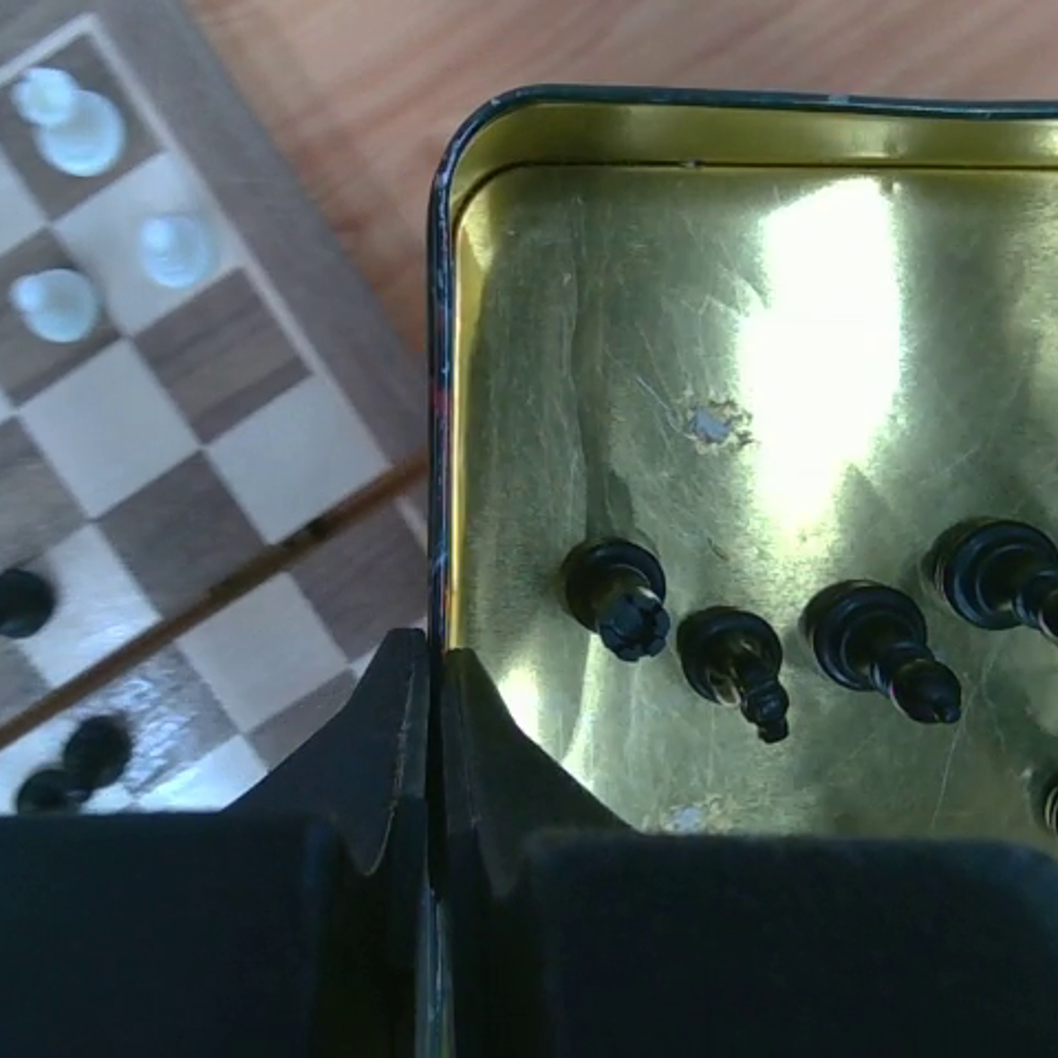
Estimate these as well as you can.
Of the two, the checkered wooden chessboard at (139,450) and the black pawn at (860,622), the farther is the checkered wooden chessboard.
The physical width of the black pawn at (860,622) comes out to 1.7 cm.
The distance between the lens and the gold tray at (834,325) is 16.0 cm.
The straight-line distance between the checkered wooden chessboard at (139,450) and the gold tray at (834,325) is 14.8 cm.
